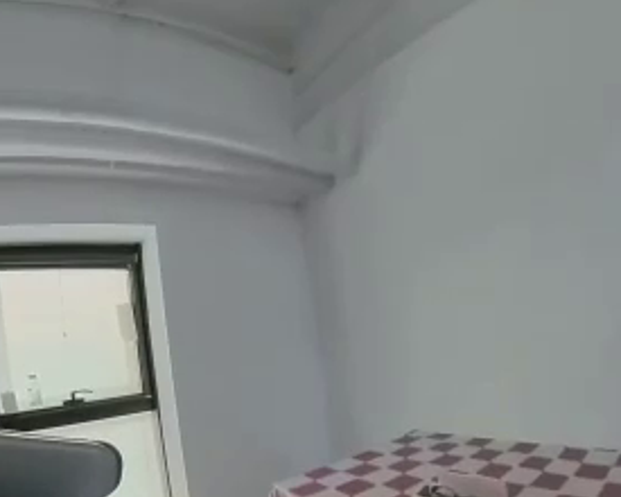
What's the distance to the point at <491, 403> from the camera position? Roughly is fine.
141 cm

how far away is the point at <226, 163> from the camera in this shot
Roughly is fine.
175 cm

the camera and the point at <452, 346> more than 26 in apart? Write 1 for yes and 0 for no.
1

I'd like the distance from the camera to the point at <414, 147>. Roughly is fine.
183 cm

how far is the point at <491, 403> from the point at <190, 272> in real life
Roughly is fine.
156 cm

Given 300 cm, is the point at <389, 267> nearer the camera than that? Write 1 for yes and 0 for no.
1

